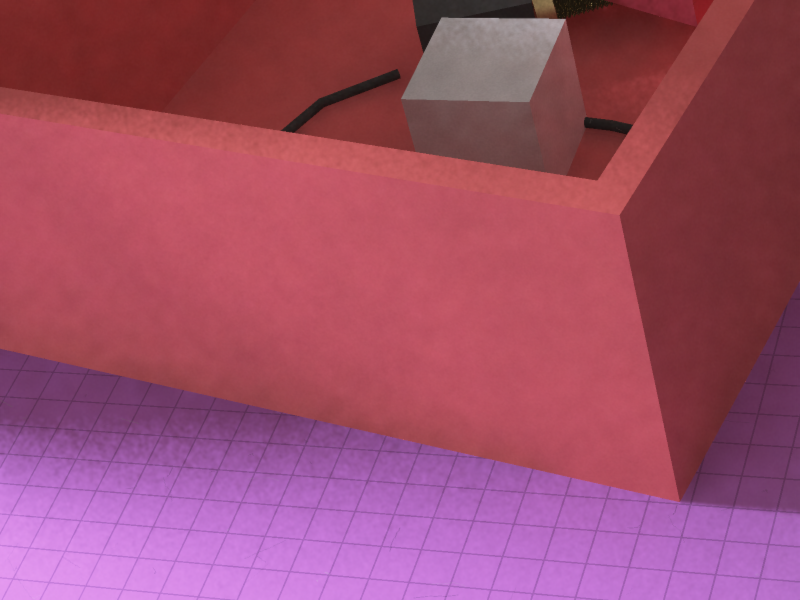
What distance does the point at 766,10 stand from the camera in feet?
2.40

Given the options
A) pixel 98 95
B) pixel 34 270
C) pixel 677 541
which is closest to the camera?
pixel 677 541

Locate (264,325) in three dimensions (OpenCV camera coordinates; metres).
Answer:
(-0.045, 0.008, 0.778)

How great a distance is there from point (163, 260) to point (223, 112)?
6.91 inches

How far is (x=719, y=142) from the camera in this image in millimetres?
715

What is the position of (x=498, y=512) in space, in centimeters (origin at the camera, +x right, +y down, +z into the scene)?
(3.2, 6.8, 75.1)

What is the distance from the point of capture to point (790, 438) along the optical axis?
29.39 inches

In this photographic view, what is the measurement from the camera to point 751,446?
2.453ft

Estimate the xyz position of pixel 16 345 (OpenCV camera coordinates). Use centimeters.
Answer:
(-14.1, 1.7, 86.2)

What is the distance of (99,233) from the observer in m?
0.79

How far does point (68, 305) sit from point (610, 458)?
0.687 ft

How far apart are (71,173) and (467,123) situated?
150mm

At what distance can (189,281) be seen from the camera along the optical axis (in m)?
0.78

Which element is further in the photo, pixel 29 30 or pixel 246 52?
pixel 246 52

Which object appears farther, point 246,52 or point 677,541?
point 246,52

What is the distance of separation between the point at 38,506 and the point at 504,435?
6.54 inches

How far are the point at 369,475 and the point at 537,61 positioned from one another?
0.17m

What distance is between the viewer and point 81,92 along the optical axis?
0.91 metres

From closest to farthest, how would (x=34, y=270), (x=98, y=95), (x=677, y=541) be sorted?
(x=677, y=541) → (x=34, y=270) → (x=98, y=95)

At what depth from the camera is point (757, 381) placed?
76.9 centimetres

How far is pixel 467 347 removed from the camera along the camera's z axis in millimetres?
734

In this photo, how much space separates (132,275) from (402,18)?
222 mm
